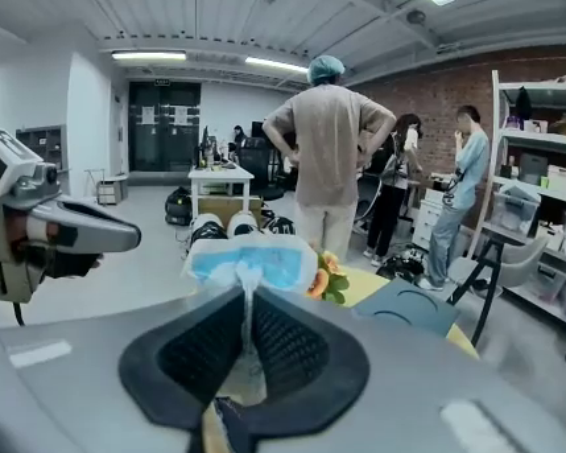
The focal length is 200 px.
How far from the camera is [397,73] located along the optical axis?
262.7 centimetres

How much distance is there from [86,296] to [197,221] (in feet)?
3.628

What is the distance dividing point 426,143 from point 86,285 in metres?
4.268

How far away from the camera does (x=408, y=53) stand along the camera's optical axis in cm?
233.9

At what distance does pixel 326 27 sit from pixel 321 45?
0.602m

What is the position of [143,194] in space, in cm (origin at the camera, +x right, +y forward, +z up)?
(-273.1, 327.7, 54.6)

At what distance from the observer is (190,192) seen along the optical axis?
2.432 metres

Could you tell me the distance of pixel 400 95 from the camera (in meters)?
2.716

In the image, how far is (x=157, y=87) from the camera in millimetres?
3676

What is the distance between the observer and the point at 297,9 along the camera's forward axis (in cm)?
167.8

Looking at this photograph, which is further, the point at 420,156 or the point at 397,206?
the point at 420,156

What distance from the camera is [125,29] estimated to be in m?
1.516

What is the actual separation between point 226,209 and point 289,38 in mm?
3042

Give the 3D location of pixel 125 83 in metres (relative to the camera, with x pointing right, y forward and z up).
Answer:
(-3.800, 3.135, 3.398)

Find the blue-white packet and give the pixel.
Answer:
[246, 264]

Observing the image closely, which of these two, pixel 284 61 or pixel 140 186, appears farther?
pixel 140 186

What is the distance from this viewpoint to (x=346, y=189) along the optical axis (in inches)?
43.98

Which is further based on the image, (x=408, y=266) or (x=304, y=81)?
(x=304, y=81)
